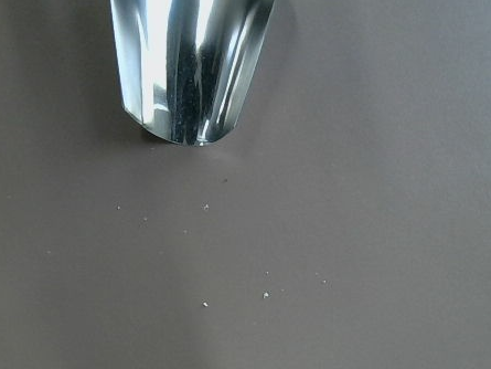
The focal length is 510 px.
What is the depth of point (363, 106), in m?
0.317
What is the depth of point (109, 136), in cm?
32.5
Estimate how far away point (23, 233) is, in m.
0.331
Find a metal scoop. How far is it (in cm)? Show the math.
Pixel: (190, 58)
Edges: (117, 62), (257, 62)
Span in the image = 257 - 117 = 140 px
Actual span ~ 8.1 cm
Depth = focal length * actual span / span in the image = 510 * 8.1 / 140 = 29.5 cm
